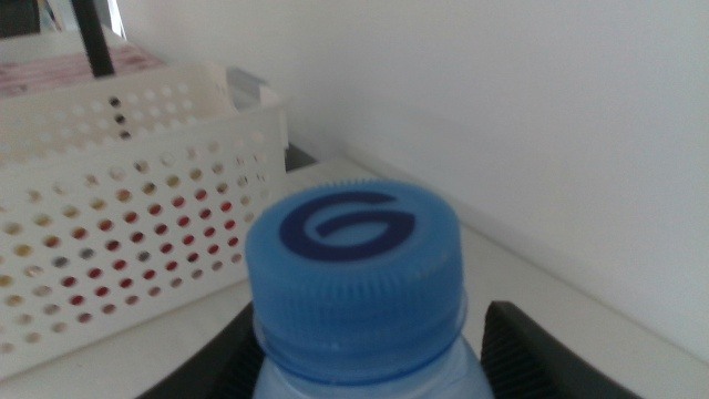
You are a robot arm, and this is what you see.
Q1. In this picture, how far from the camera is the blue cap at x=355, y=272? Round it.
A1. 0.09 m.

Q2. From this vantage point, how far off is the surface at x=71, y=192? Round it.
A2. 0.29 m.

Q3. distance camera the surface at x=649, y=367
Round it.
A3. 0.30 m.

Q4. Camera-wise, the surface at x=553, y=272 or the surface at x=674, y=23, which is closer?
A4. The surface at x=674, y=23.

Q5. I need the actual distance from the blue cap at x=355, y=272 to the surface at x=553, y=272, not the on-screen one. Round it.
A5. 0.34 m.

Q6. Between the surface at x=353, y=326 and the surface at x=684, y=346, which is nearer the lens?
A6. The surface at x=353, y=326.

